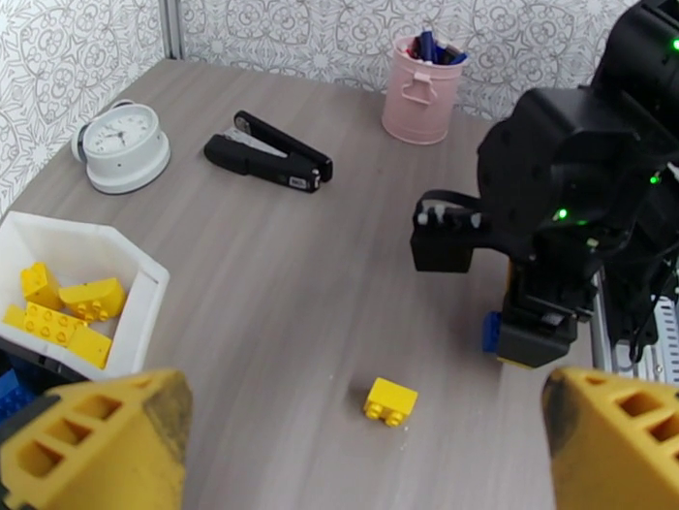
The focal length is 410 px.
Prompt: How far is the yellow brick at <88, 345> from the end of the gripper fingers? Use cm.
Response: 27.3

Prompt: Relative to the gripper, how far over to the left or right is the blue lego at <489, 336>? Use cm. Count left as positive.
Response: -10.9

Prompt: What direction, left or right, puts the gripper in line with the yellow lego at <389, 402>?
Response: right

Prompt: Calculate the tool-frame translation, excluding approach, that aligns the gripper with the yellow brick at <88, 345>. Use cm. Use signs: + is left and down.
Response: [21.5, 12.9]

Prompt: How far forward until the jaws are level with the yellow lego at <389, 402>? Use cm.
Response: 10.6

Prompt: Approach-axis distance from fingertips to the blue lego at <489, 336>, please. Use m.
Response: 0.171

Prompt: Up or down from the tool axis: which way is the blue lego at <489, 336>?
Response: down

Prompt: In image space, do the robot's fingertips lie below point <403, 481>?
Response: no

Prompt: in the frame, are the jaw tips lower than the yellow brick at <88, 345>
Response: yes

